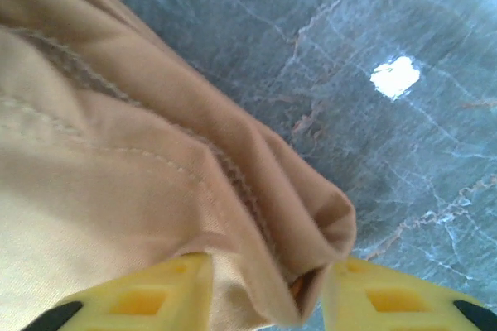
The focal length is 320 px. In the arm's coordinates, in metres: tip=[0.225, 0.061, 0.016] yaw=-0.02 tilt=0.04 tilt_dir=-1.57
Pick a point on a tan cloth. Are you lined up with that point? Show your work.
Tan cloth: at (132, 167)
Going straight down, the gripper lands at: (266, 266)
Error right in the image ≈ -0.032 m
Error up in the image ≈ 0.033 m
Image right, in the arm's axes = (cos(yaw), sin(yaw)) = (cos(-0.02), sin(-0.02)) = (1.000, -0.020)
Image up, in the arm's axes = (-sin(yaw), cos(yaw)) = (0.020, 1.000)
Move = error right × image right + error up × image up = -0.032 × (1.000, -0.020) + 0.033 × (0.020, 1.000) = (-0.031, 0.034) m
New position = tip + move = (0.225, 0.061) + (-0.031, 0.034) = (0.194, 0.095) m
Length of the move = √((-0.031)² + 0.034²) = 0.046 m
Lined up (within 0.02 m)? 0.046 ≥ 0.02, so no
